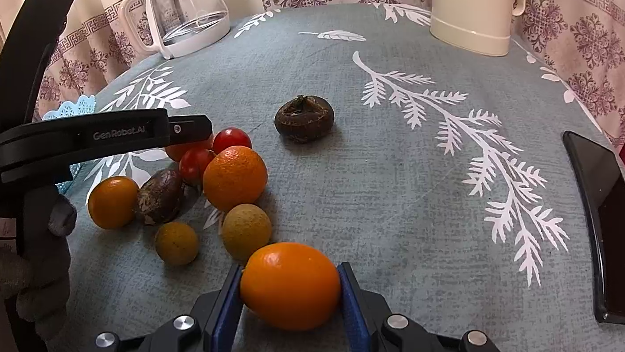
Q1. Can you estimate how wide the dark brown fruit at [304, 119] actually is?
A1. Something like 0.041 m.

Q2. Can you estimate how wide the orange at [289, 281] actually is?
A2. Something like 0.039 m.

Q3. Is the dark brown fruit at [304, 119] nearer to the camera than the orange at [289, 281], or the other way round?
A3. The nearer one is the orange.

